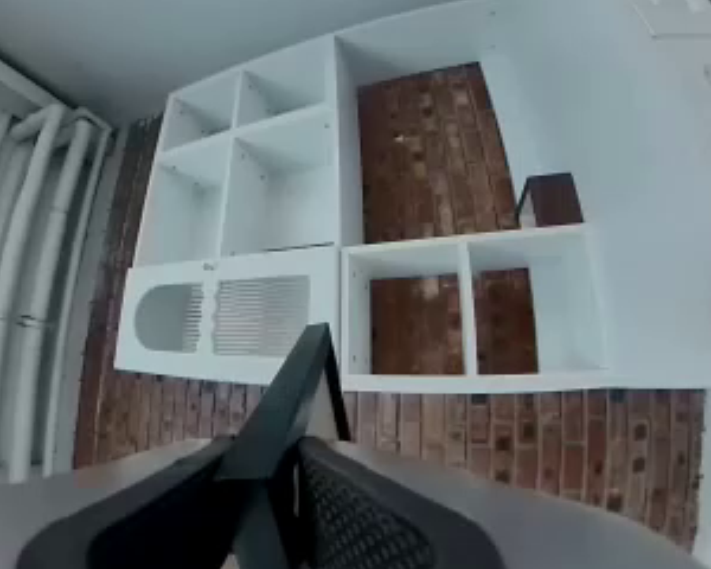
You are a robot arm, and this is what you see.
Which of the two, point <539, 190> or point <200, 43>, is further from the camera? point <200, 43>
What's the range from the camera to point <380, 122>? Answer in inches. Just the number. 46.1
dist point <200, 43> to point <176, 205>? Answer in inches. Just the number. 27.7
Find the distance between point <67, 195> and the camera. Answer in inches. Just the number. 46.1
